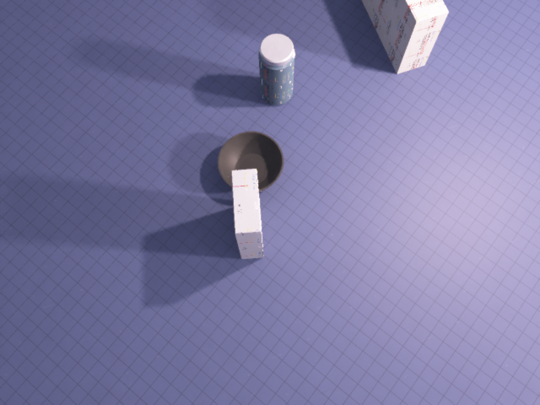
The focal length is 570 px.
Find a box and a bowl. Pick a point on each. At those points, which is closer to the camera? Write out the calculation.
Box: at (247, 213), depth ≈ 84.8 cm
Bowl: at (251, 156), depth ≈ 105.9 cm
Comparison: 84.8 < 105.9
Answer: box
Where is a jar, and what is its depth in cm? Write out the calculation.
Pixel: (276, 68)
Opposite edges: (259, 69), (293, 69)
Size in pixels = 293 − 259 = 34 px
Real size ≈ 5.9 cm
Depth = focal length × real size / size in pixels = 570 × 5.9 / 34 = 98.9 cm
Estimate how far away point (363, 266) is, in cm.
99.5
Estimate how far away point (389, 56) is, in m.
1.12
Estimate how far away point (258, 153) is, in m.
1.06
